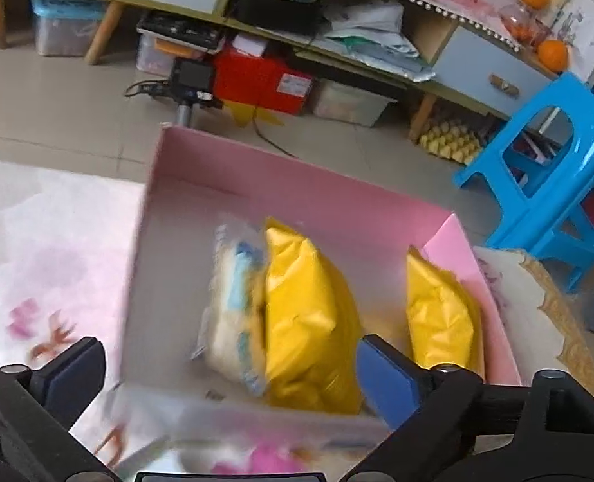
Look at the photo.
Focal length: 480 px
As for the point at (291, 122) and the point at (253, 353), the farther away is the point at (291, 122).
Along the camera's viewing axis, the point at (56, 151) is 76.1 cm out.
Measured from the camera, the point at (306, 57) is 103.2 cm away.
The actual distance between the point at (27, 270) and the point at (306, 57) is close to 91.6 cm.
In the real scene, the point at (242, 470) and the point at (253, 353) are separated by 6.2 cm, point to point.
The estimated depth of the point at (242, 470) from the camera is 22.2 cm.
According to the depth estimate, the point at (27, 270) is 24.3 cm from the camera.
